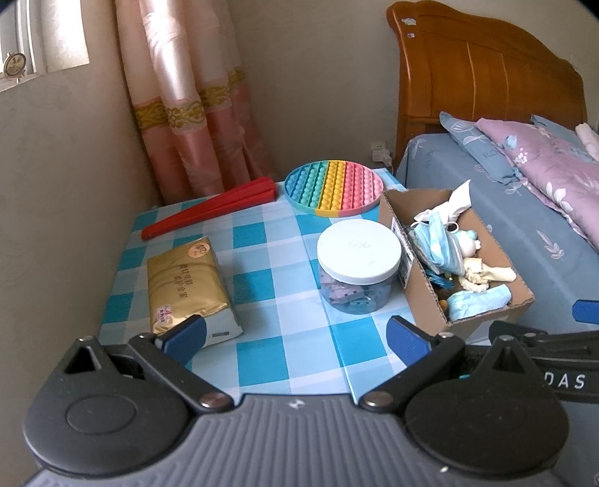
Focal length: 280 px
Input: How far is pixel (x=341, y=195) from where the picture was taken?
Output: ~49.3 centimetres
Input: Range to pixel (x=329, y=85)?
Output: ~101.0 centimetres
Input: How far away from the viewer does pixel (x=387, y=207) sit?
Output: ~35.7 centimetres
Input: Which is the more distant of pixel (x=86, y=234) and pixel (x=220, y=60)?
Output: Pixel (x=220, y=60)
Input: Measure how far pixel (x=341, y=195) and pixel (x=329, y=85) are from each other.
Output: ~78.2 centimetres
